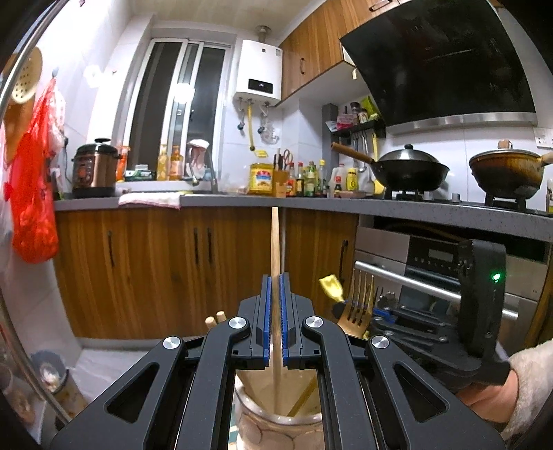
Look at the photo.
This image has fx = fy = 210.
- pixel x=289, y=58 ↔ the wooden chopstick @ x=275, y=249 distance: 5.6 feet
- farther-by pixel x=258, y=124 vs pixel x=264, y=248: 1.4 feet
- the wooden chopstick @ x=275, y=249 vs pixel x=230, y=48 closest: The wooden chopstick @ x=275, y=249
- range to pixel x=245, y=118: 4.7 feet
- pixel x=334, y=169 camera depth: 4.4 feet
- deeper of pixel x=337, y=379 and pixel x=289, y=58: Pixel x=289, y=58
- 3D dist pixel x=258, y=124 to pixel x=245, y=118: 0.3 feet
